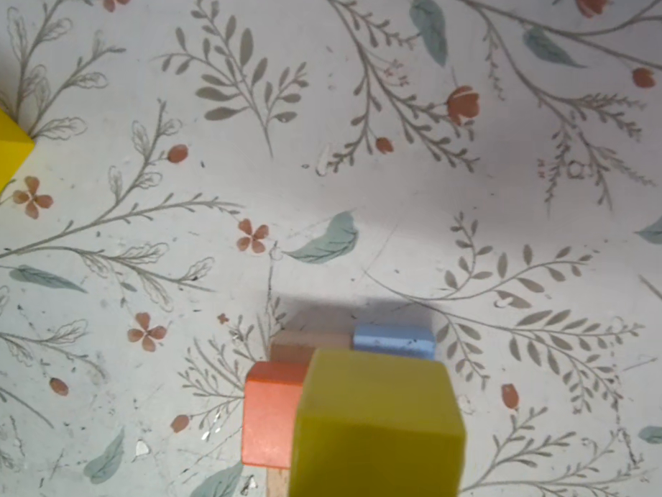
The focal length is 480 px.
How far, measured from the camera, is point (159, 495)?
0.651 ft

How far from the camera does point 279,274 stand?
0.598 feet

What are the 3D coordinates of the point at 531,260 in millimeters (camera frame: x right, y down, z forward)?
(74, 4, 171)

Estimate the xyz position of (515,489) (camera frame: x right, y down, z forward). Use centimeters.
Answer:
(7.3, 8.9, 18.2)

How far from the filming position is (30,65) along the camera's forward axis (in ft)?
0.605

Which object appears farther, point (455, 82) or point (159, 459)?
point (159, 459)

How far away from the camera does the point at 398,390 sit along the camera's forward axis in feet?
0.303

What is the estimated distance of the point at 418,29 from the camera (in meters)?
0.167

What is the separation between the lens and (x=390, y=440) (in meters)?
0.079

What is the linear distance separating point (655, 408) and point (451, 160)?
0.117 m

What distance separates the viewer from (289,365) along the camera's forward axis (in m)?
0.166

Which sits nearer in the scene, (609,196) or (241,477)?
(609,196)

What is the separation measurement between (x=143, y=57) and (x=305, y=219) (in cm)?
7.9

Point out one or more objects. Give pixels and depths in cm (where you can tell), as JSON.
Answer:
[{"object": "orange brick", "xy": [272, 418], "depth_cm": 15.7}, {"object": "light blue block", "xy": [392, 340], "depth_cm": 16.5}, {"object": "yellow block", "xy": [376, 462], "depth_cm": 7.9}, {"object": "tan block", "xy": [305, 344]}]

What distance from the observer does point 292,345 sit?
17.0 cm

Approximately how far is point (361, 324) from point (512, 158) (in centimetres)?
7.8

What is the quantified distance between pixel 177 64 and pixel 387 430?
5.83 inches
